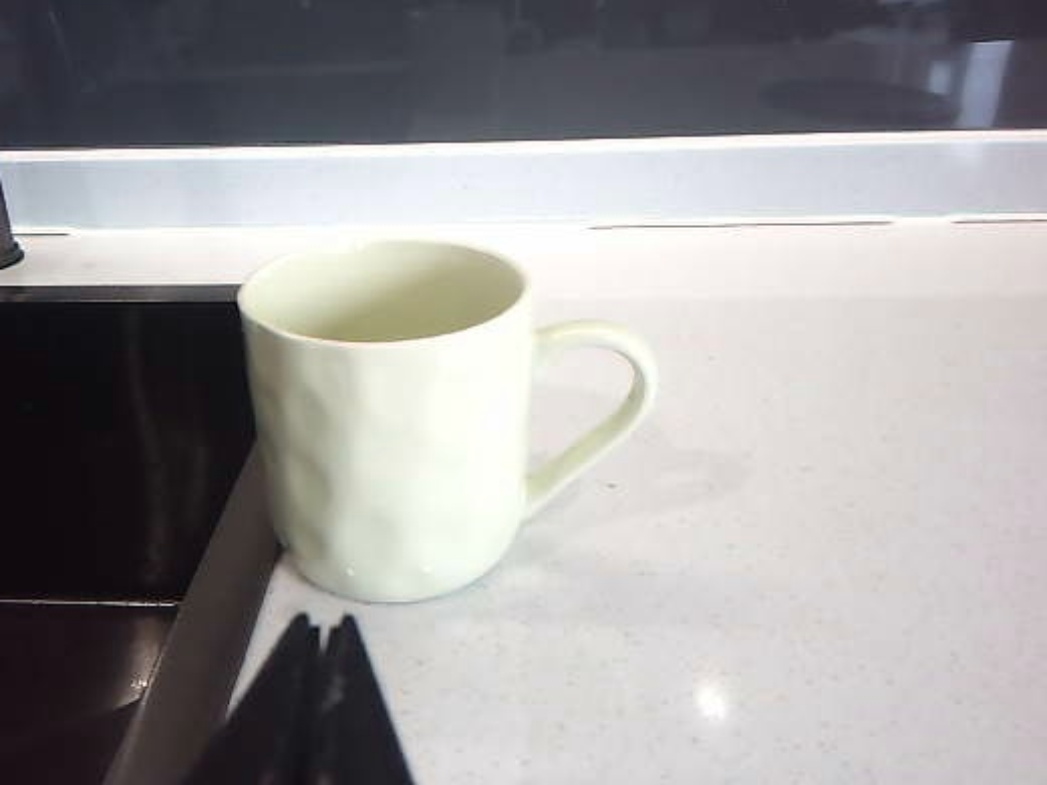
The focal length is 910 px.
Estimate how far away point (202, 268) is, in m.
0.556
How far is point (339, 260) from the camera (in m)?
0.311
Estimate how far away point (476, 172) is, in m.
0.594
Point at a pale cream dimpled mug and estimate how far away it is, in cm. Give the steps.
Pixel: (399, 415)
Edges: (259, 439), (658, 386)
Size in pixels = √((658 − 259)² + (439 − 386)²) = 403 px
Actual size ≈ 12.4 cm
Depth = focal length × actual size ÷ size in pixels = 910 × 12.4 ÷ 403 = 28.0 cm
